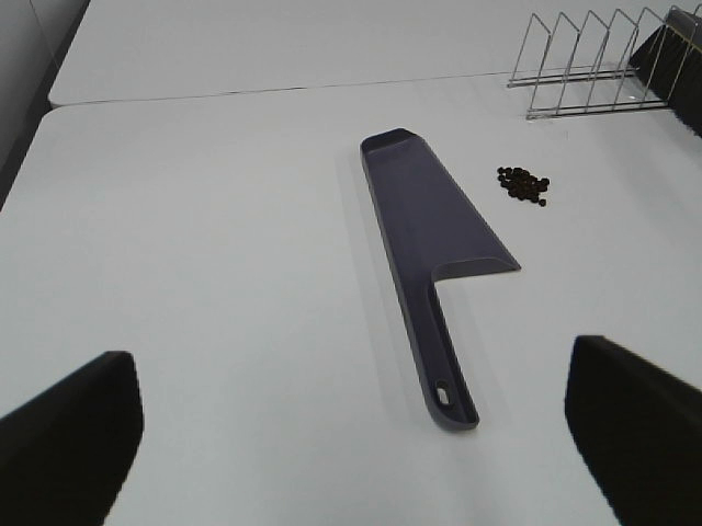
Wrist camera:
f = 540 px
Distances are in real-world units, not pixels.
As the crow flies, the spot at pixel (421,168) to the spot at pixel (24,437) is 0.501 m.
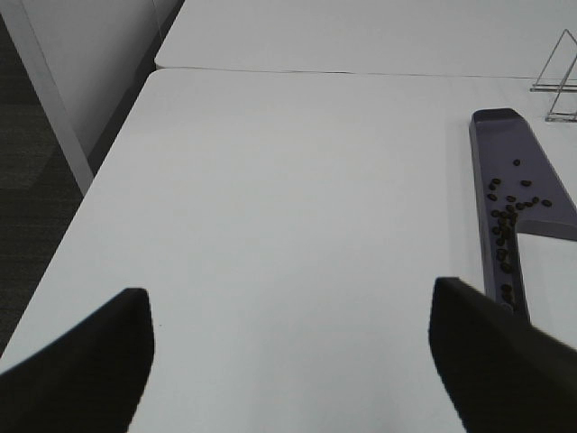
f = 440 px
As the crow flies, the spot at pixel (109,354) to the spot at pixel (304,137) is 0.488 m.
